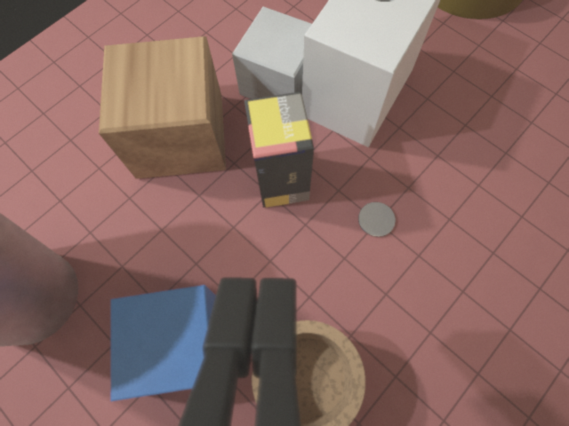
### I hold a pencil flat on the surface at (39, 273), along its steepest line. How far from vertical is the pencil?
5°

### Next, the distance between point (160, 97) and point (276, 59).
0.06 meters

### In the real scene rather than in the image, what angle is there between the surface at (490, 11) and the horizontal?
89°

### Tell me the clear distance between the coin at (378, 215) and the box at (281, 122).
0.03 meters

